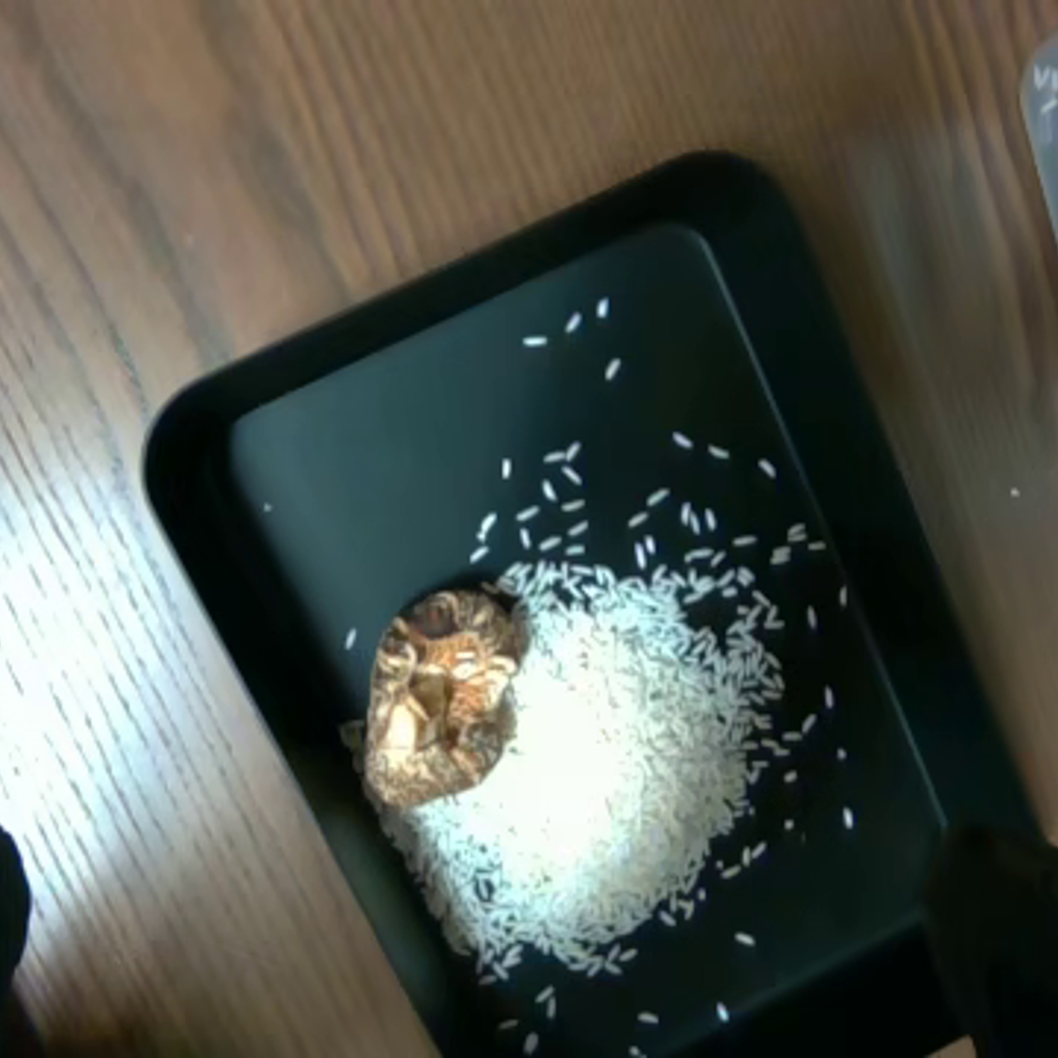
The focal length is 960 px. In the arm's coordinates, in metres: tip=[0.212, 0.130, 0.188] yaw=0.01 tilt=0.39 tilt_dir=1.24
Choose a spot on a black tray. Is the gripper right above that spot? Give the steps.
Black tray: at (330, 451)
Going straight down, the gripper lands at: (382, 583)
Gap right in the picture ≈ -0.016 m
Gap up in the picture ≈ 0.039 m
Picture right, in the arm's axes = (cos(yaw), sin(yaw)) = (cos(0.01), sin(0.01)) = (1.000, 0.010)
Picture up, in the arm's axes = (-sin(yaw), cos(yaw)) = (-0.010, 1.000)
Move = gap right · picture right + gap up · picture up = -0.016 · (1.000, 0.010) + 0.039 · (-0.010, 1.000) = (-0.016, 0.039) m
Target = tip + move = (0.212, 0.130) + (-0.016, 0.039) = (0.196, 0.169) m
Length of the move = √((-0.016)² + 0.039²) = 0.042 m
Lined up (within 0.02 m)? 0.042 ≥ 0.02, so no
